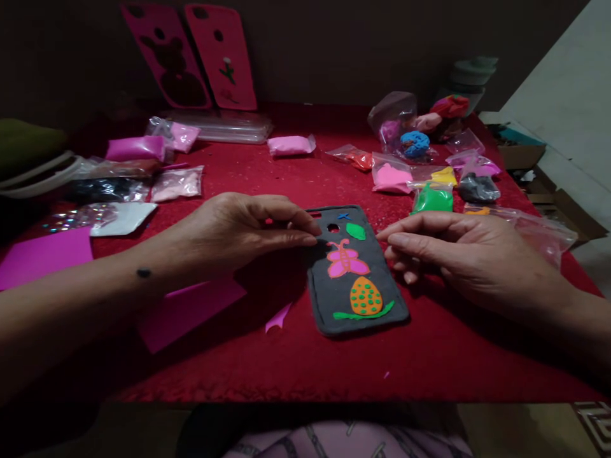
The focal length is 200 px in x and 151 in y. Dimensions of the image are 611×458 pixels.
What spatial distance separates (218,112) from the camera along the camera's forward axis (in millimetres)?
442

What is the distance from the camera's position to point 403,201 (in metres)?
0.237

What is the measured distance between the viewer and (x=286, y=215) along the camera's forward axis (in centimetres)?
15.8

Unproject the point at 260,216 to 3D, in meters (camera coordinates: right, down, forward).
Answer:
(-0.030, -0.012, 0.148)

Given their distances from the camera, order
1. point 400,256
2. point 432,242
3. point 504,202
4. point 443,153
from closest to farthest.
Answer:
point 432,242 < point 400,256 < point 504,202 < point 443,153

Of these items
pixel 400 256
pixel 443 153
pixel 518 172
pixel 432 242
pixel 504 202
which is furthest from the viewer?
pixel 518 172

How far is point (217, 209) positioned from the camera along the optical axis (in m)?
0.134

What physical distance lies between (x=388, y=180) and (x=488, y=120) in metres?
1.816

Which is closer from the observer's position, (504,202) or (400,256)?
(400,256)

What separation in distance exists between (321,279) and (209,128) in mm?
351

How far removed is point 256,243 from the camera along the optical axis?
143 mm

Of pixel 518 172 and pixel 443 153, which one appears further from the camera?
pixel 518 172

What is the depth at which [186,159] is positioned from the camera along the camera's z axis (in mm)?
331

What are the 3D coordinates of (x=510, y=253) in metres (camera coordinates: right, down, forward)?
(0.118, 0.019, 0.098)

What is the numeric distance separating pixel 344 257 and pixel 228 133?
1.070 feet

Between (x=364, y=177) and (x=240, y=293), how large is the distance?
23.2 centimetres

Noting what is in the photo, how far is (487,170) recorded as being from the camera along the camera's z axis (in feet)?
0.784

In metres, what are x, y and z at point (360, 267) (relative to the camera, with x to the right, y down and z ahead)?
(0.050, 0.047, 0.178)

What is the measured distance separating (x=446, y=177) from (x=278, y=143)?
250 millimetres

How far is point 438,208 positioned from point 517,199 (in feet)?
0.457

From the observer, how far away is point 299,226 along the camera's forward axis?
17.4cm

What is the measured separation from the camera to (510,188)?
0.232 meters
